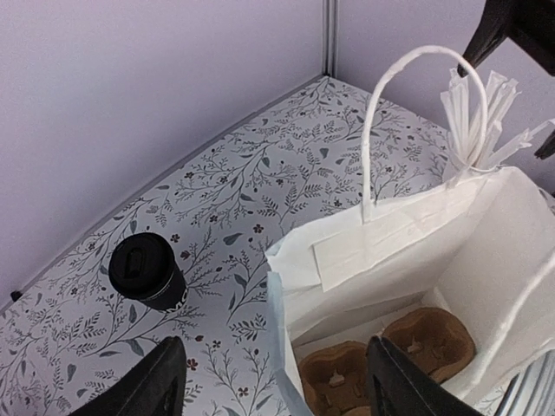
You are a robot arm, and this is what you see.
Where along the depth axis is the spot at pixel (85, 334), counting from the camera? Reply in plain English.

Maybe 37.2 cm.

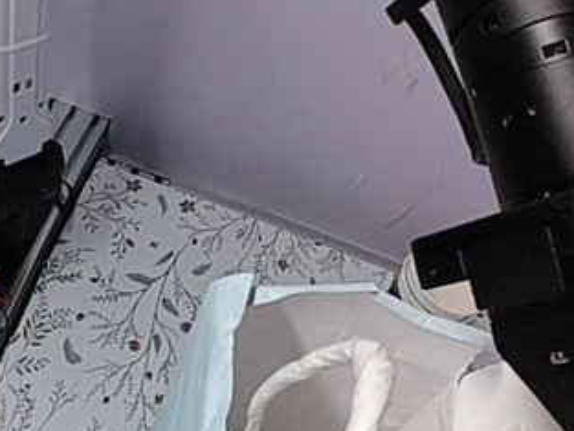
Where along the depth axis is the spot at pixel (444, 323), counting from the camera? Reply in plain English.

Maybe 22.2 cm.

